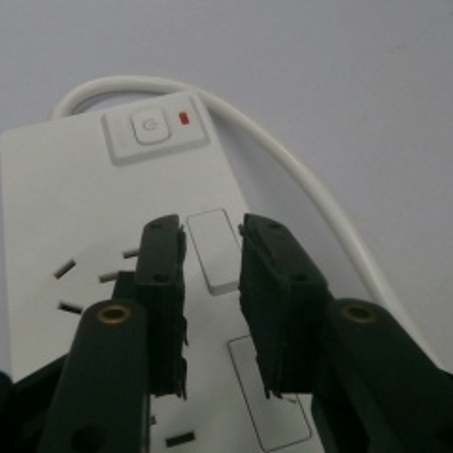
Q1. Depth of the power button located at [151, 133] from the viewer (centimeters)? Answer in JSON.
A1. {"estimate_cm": 16.0}

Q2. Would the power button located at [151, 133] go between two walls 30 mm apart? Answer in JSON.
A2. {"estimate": true}

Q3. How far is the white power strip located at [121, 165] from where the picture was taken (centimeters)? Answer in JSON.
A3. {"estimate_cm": 15.5}

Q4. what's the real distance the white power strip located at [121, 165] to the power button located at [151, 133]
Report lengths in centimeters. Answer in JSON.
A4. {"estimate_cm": 1.8}

